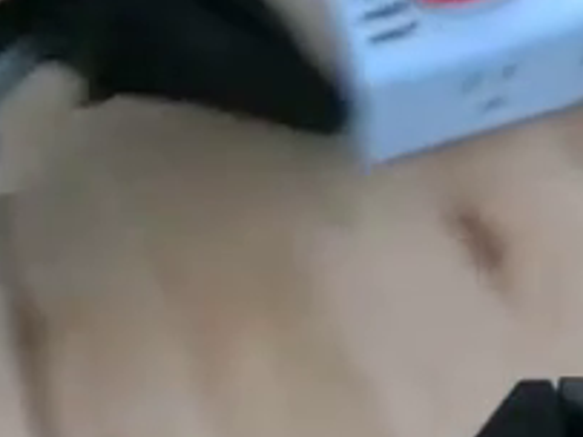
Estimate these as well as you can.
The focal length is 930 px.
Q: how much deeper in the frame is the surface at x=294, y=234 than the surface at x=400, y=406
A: 40 mm
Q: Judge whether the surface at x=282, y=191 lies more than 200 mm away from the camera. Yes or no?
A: yes
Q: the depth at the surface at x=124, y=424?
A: 260 mm
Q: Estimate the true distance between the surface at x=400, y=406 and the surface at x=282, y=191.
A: 84 mm
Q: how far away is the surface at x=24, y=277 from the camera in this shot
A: 296 mm
